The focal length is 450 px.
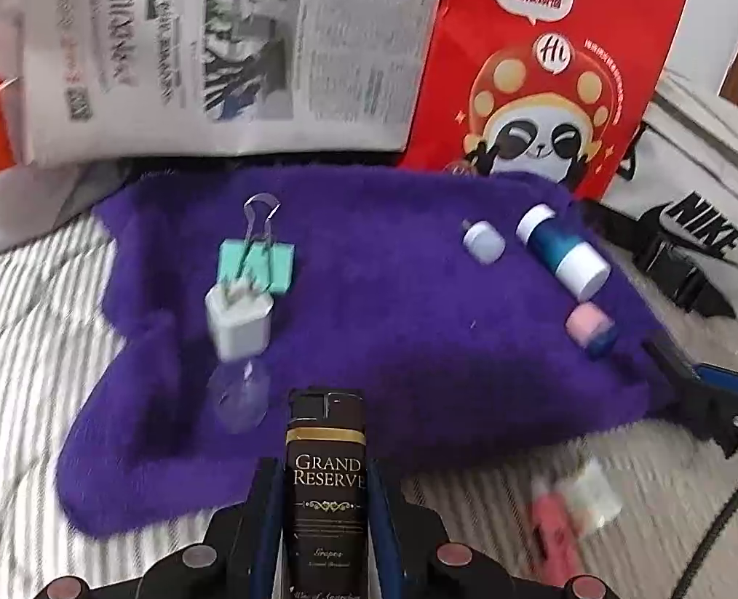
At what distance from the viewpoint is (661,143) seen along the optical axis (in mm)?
361

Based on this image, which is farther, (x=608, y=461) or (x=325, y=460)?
(x=608, y=461)

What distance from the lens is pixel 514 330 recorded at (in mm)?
276

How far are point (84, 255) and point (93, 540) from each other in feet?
0.628

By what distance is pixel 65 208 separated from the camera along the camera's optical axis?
0.263 m

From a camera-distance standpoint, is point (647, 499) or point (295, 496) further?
point (647, 499)

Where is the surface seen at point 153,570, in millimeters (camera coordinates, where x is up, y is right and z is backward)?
(-48, -38, -62)

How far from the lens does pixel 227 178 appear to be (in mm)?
281

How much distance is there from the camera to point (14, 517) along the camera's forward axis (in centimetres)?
13.5

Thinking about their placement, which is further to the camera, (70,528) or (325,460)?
(70,528)

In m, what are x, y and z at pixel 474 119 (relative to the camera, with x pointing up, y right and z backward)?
(0.143, 0.085, -0.326)

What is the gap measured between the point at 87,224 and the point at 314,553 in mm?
288

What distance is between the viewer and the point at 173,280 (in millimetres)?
233

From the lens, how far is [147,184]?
0.256m

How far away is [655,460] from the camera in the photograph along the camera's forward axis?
230 mm

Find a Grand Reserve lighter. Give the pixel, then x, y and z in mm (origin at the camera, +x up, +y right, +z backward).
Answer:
(327,525), at (-57, -10, -102)

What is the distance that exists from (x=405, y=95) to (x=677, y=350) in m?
0.244

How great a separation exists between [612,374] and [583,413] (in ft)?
0.289
